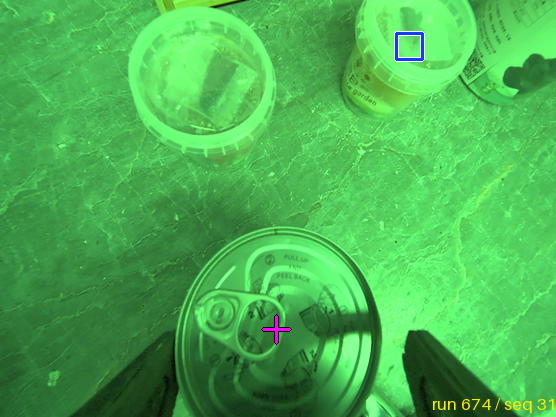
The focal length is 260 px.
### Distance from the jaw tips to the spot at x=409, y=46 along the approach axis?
10.8 centimetres.

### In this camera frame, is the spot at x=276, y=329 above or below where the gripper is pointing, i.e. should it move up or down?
Up.

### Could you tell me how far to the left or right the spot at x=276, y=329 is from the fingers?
0.5 centimetres to the left.

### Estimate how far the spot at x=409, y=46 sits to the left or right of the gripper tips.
6.8 centimetres to the right.

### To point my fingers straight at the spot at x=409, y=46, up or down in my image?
Up.

